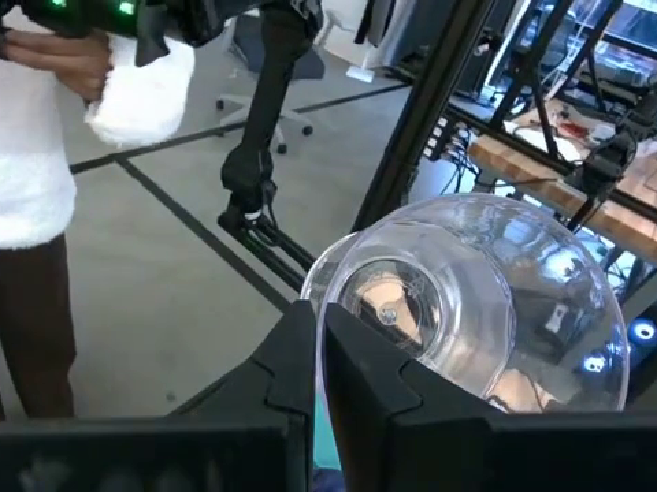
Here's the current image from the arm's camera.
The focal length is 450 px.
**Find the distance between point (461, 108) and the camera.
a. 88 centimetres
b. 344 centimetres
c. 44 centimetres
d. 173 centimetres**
d. 173 centimetres

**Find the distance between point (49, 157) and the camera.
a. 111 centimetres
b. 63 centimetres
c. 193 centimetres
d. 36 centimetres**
b. 63 centimetres

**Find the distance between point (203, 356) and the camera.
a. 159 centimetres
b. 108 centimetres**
a. 159 centimetres

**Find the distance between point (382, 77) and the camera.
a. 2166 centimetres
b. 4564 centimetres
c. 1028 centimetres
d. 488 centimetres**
d. 488 centimetres

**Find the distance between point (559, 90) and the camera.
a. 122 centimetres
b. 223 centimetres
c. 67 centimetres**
b. 223 centimetres

